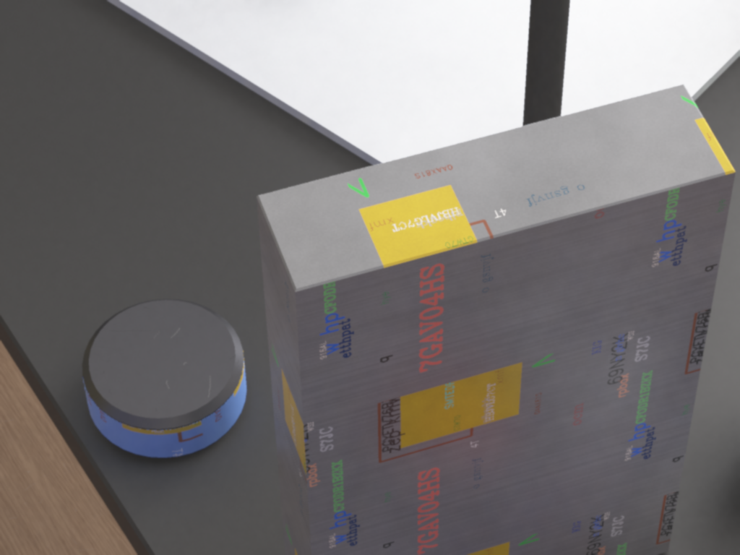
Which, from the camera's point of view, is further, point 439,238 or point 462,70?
point 462,70

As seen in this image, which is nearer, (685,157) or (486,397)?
(685,157)

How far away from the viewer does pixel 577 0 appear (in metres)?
1.366

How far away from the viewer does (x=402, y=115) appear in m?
1.308

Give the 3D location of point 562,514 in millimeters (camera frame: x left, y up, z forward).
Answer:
(-92, -114, 1065)

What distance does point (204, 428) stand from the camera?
1.154m

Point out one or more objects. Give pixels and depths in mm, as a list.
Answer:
- box (496, 337): 933 mm

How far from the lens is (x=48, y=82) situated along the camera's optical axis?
133.8 centimetres

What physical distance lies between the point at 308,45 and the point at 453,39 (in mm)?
88

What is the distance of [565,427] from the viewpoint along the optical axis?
1.005 meters

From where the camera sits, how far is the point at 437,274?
88.6cm

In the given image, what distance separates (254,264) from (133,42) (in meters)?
0.192

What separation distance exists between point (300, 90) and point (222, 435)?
0.248 m

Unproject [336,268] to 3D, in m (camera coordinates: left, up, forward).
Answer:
(0.013, 0.004, 0.870)

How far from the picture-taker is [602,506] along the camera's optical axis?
107.1 cm

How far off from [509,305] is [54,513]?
136.4 cm

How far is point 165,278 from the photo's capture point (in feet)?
4.080
